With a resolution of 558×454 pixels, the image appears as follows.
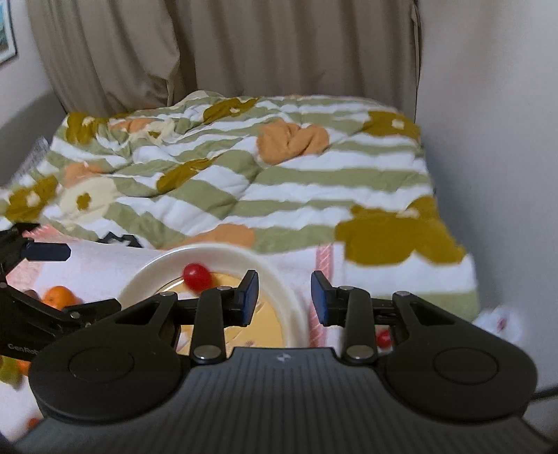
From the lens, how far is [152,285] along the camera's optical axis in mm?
253

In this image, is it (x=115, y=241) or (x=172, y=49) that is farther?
(x=172, y=49)

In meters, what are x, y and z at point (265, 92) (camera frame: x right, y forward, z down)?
(-0.084, 1.241, -0.630)

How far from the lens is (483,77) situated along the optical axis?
0.457m

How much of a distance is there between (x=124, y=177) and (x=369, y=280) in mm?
790

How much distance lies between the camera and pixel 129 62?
1025mm

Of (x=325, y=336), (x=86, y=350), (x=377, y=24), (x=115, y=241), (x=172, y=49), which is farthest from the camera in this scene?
(x=172, y=49)

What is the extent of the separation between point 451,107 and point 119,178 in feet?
3.715

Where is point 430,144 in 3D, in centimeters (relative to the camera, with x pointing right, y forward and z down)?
(59.6, 89.8, -28.4)

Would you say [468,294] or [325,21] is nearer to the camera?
[468,294]

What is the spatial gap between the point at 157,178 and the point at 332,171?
0.520 metres

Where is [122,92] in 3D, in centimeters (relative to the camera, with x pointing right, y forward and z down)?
(-89.2, 114.0, -68.4)

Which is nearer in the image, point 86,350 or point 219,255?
point 86,350

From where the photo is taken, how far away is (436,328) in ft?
0.197

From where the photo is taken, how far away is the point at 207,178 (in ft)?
2.102

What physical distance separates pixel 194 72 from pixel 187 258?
1.242 m

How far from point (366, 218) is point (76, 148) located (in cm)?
122.1

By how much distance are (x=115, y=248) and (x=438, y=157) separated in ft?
3.348

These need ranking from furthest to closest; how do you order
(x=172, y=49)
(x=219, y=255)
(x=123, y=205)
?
(x=172, y=49) → (x=123, y=205) → (x=219, y=255)

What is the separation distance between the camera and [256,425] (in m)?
0.035

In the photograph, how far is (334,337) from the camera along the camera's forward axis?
21.4 cm

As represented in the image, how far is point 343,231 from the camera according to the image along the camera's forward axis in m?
0.453

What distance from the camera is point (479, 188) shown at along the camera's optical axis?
1.882ft
